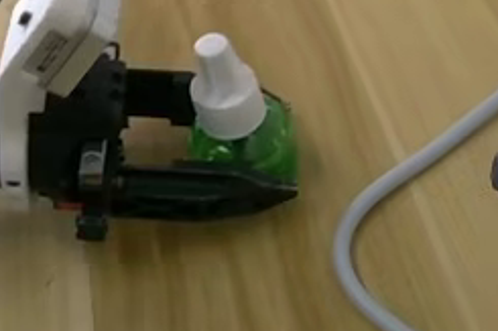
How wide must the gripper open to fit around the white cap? Around 1.1 inches.
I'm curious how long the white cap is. Around 1.8 inches.
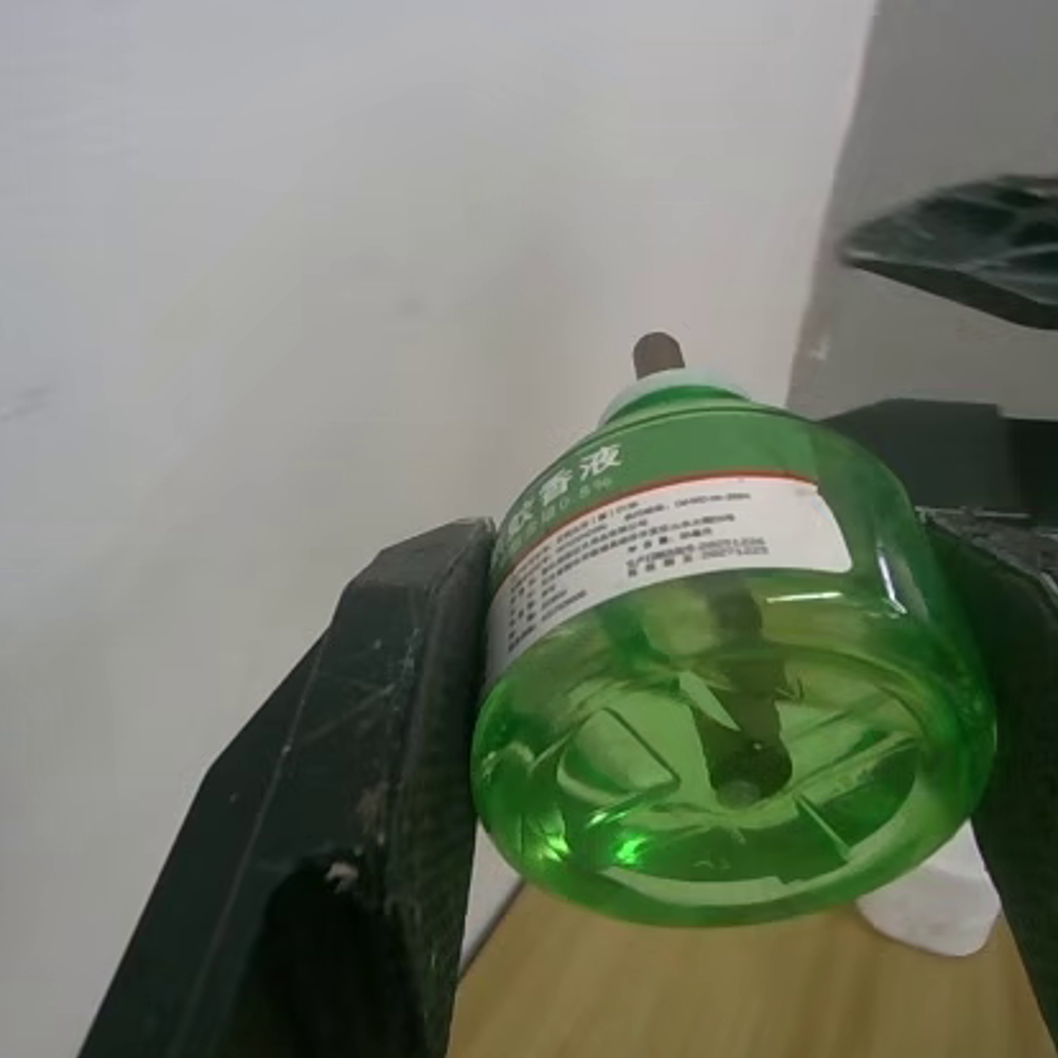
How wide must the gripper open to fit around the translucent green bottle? Around 1.5 inches.
